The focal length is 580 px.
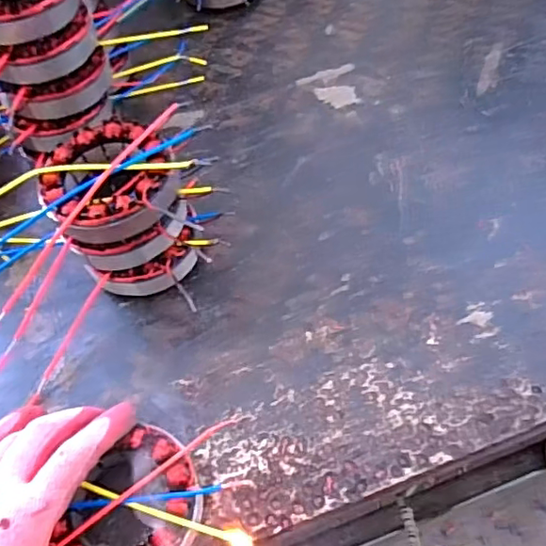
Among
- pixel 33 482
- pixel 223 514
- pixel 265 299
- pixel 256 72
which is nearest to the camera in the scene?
pixel 33 482

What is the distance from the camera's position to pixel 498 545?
811mm

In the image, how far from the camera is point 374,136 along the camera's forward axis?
0.50 m

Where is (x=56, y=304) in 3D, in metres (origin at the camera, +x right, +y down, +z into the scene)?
(-0.161, 0.023, 0.427)

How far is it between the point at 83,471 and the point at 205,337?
13.1 cm

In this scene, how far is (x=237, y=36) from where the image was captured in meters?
0.59

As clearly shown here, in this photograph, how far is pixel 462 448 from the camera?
0.35 m

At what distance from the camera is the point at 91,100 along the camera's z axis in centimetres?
44.3

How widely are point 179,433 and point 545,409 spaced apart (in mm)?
229

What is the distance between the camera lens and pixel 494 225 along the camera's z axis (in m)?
0.43

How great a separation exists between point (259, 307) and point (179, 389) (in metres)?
0.08

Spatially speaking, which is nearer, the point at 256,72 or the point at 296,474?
the point at 296,474

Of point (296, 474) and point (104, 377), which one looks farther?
point (104, 377)

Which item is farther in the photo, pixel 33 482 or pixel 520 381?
pixel 520 381

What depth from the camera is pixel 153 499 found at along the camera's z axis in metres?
0.32

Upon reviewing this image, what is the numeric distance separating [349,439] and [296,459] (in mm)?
36

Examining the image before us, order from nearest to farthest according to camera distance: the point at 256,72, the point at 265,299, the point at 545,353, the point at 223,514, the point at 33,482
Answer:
the point at 33,482 < the point at 223,514 < the point at 545,353 < the point at 265,299 < the point at 256,72

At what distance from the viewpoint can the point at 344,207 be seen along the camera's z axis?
0.46 m

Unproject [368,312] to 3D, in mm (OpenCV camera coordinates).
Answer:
(67, 27, 405)

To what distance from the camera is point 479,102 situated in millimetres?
506

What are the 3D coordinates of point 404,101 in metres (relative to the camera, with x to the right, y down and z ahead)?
(0.117, -0.154, 0.515)

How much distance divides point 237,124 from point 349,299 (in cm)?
20.5

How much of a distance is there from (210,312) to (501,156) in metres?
0.27
